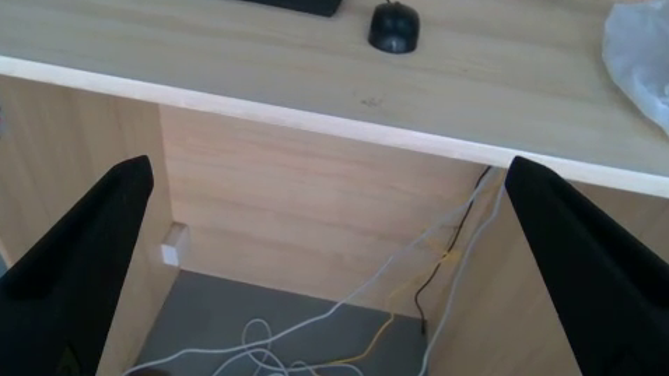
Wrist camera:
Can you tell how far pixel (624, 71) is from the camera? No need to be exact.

The range from the camera to pixel (624, 71) is 48 centimeters.

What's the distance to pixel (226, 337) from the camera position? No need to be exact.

The depth at pixel (226, 337) is 123 centimeters.

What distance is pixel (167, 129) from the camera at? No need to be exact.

The camera sees pixel (167, 129) at a depth of 98 centimeters.

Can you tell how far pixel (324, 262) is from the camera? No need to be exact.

The depth of pixel (324, 262) is 123 centimeters.

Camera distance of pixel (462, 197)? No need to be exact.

Relative to the camera, pixel (462, 197) sits at a depth of 102 centimeters.

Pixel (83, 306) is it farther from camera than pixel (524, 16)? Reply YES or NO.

NO.

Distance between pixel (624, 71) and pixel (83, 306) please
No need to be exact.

The Euclidean distance from pixel (624, 71) to pixel (83, 306) measures 54 centimeters.

